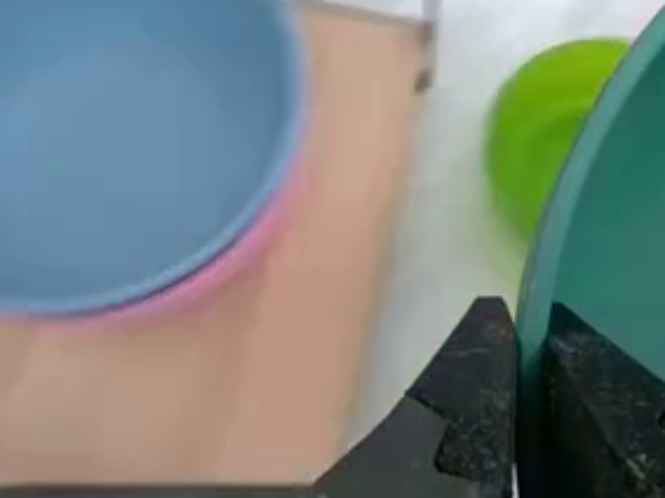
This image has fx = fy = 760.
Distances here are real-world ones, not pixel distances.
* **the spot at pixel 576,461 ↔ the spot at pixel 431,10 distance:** 37.4 centimeters.
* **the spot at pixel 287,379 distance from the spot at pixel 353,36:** 15.9 centimeters.
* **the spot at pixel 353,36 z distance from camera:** 35.3 centimeters.
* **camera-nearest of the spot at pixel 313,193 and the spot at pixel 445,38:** The spot at pixel 313,193.
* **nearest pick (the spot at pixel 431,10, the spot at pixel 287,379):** The spot at pixel 287,379.
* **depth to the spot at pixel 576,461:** 7.2 centimeters.
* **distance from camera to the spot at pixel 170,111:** 29.3 centimeters.
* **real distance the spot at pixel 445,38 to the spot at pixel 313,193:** 13.9 centimeters.
